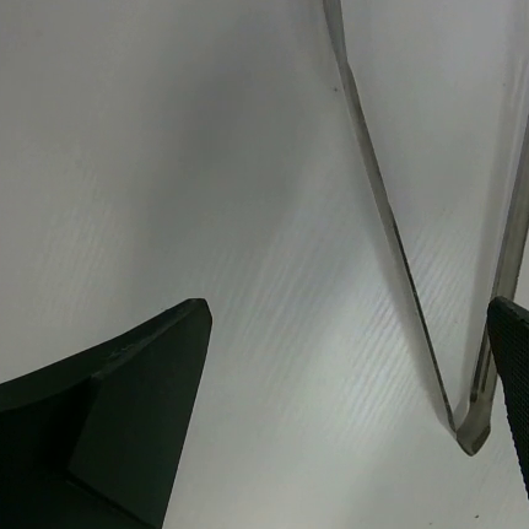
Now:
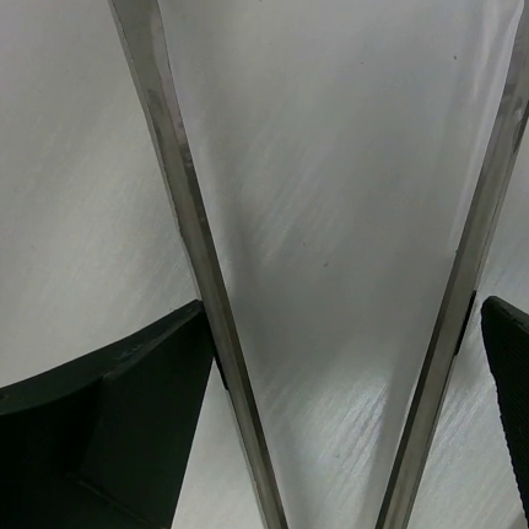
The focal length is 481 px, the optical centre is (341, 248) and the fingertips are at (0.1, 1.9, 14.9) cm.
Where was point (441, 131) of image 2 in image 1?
[495, 139]
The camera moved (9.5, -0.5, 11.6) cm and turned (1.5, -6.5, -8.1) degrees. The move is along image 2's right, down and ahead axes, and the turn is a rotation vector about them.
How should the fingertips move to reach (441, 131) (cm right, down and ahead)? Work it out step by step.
In image 1: (495, 139)
Lens distortion: small
Without the rotation = (495, 139) rotated by (-1.5, 6.5, 8.1) degrees = (570, 175)
Shift in x = 570 - 441 = 129 px
Pixels from centre = 570 - 341 = 229 px
Depth = (focal length * move right - pixels from centre * move ahead) / shift = (481 * 9.5 - 229 * 11.6) / 129 = (4569.5 - 2656.4) / 129 = 1913.1 / 129 = 14.8 cm
Right of the camera = (x - centre x) * depth / focal length = (441 - 341) * 14.8 / 481 = 3.1 cm
Down from the camera = (y - centre y) * depth / focal length = (131 - 248) * 14.8 / 481 = -3.6 cm
Offset = (right, down, depth) - fingertips = (3.1, -3.6, 14.8) - (0.1, 1.9, 14.9) = (3.0, -5.5, -0.1) cm
Between the fingers? no
